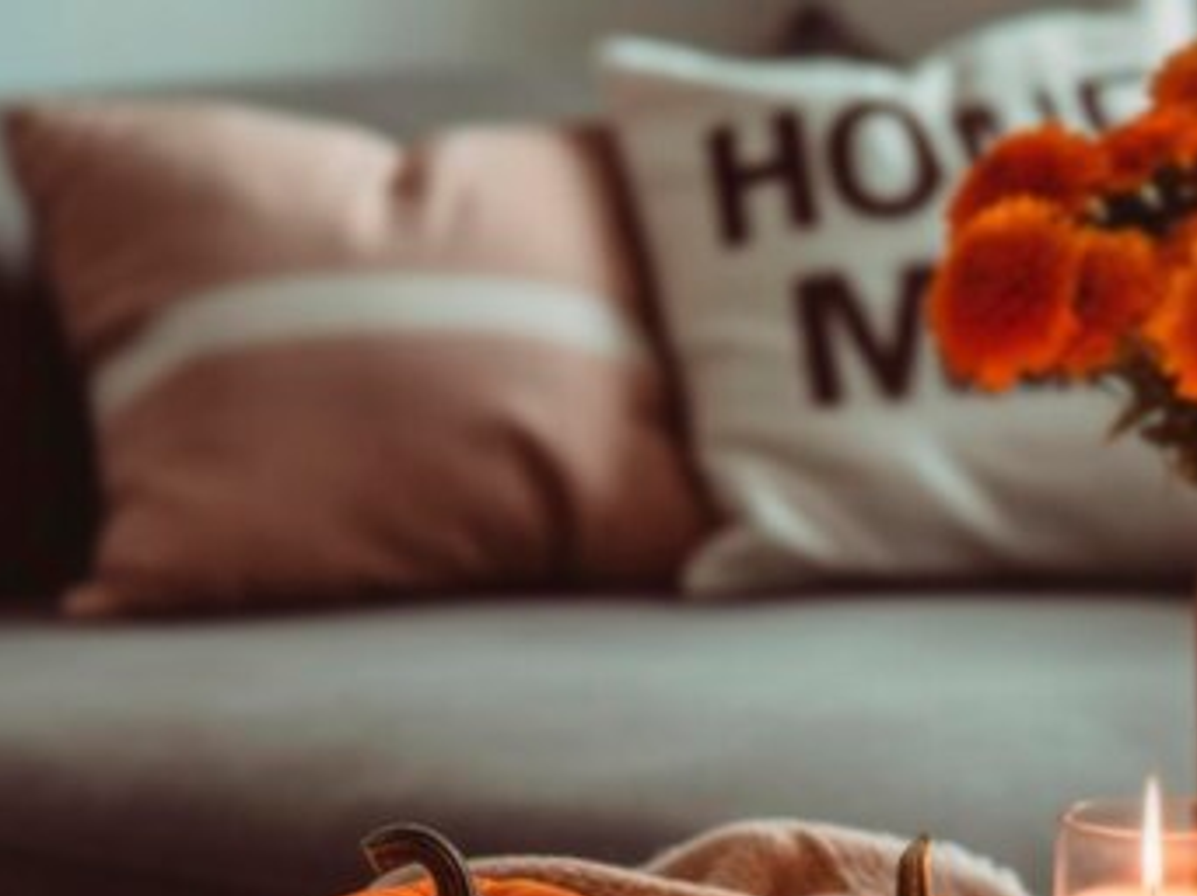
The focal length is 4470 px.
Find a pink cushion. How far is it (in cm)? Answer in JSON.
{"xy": [355, 358], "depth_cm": 251.2}
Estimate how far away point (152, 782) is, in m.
2.101
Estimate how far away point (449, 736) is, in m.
2.105
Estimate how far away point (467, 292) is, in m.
2.554
